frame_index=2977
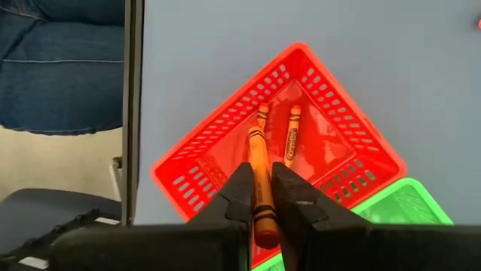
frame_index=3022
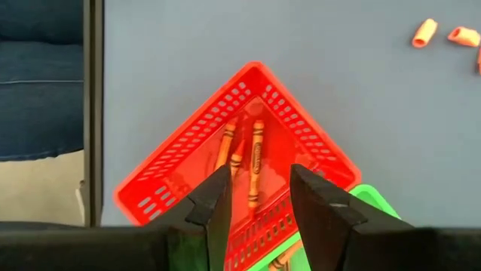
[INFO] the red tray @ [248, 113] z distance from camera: 22.6 centimetres
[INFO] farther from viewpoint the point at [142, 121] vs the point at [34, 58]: the point at [34, 58]
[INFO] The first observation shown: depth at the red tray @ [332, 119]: 20.5 centimetres
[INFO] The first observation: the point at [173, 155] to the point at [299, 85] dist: 12.2 centimetres
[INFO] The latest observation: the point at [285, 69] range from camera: 22.2 centimetres
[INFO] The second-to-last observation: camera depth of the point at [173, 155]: 19.7 centimetres
